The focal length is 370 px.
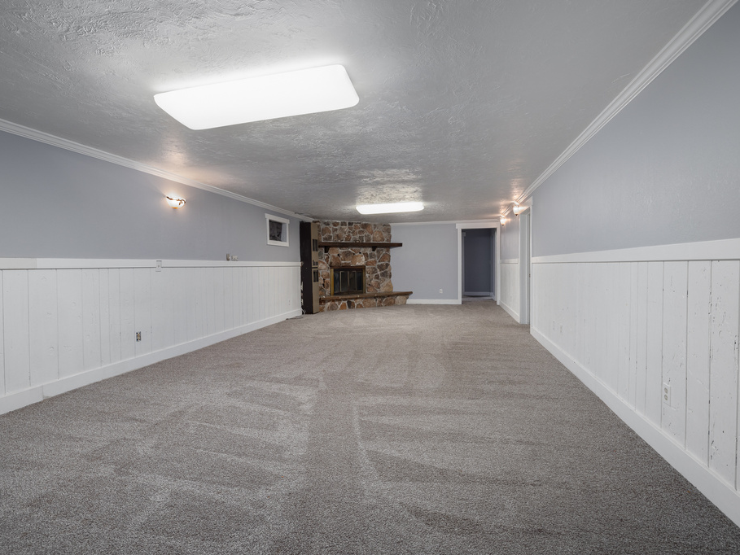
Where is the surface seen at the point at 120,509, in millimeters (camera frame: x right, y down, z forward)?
(-1067, 991, 1572)

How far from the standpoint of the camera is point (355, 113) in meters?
2.62

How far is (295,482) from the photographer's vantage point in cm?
177

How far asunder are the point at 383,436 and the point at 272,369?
182 cm

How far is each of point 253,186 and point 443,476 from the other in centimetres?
426

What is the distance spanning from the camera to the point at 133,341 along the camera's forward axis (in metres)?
3.78

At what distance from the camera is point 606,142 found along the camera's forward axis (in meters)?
2.71

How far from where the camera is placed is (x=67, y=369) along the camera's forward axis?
3.12 m

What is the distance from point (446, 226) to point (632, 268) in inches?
286

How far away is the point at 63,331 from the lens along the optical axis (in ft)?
10.1

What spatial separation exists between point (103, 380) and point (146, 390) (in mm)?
640

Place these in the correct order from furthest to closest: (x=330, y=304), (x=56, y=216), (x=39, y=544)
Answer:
(x=330, y=304), (x=56, y=216), (x=39, y=544)

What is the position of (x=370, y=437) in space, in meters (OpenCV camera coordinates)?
(0.00, 0.95, 2.23)

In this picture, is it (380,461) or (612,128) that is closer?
(380,461)

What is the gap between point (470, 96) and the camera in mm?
2390

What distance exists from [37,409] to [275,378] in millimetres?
1726

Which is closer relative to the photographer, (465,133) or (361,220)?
(465,133)

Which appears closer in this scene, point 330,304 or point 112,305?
point 112,305

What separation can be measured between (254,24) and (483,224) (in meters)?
8.24

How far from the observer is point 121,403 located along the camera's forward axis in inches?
111

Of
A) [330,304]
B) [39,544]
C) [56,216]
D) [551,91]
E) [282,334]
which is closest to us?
[39,544]

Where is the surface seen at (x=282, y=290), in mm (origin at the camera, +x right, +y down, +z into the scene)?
(-1681, 260, 7148)

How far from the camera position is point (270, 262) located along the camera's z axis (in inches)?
262
